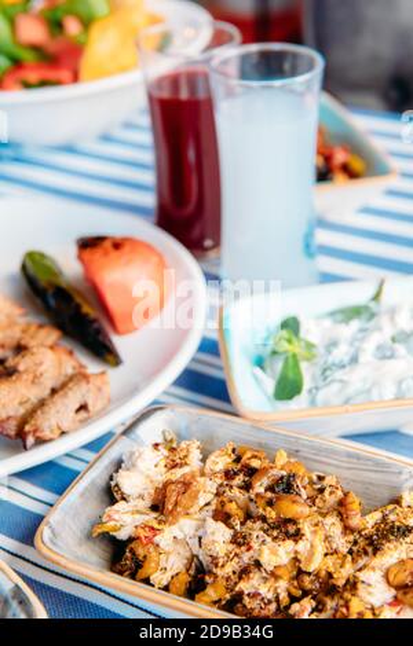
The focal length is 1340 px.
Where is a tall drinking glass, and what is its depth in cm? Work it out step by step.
Pixel: (269, 160)
Edges: (266, 44), (269, 278)
Span in pixels = √((269 − 266)² + (278 − 44)²) = 234 px
Actual span ≈ 13.1 cm
Distance from the camera = focal length × actual span / span in pixels = 1340 × 13.1 / 234 = 75.0 cm
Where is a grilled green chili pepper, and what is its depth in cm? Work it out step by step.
Pixel: (68, 305)
Edges: (25, 254), (117, 364)
Span in pixels = √((117 − 25)² + (364 − 254)²) = 143 px
Actual span ≈ 8.1 cm
Distance from the camera = focal length × actual span / span in pixels = 1340 × 8.1 / 143 = 75.9 cm
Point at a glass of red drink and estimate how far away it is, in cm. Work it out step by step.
Pixel: (186, 128)
Edges: (181, 24), (197, 254)
Span in pixels = √((197 − 181)² + (254 − 24)²) = 231 px
Actual span ≈ 14.1 cm
Distance from the camera = focal length × actual span / span in pixels = 1340 × 14.1 / 231 = 81.8 cm
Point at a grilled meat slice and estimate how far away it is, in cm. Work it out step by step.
Pixel: (68, 407)
Edges: (22, 439), (108, 378)
Span in pixels = √((108 − 22)² + (439 − 378)²) = 105 px
Actual span ≈ 5.2 cm
Distance from the camera = focal length × actual span / span in pixels = 1340 × 5.2 / 105 = 66.4 cm
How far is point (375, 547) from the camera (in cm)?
57.2
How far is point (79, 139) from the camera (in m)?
0.966
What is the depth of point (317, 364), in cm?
67.7
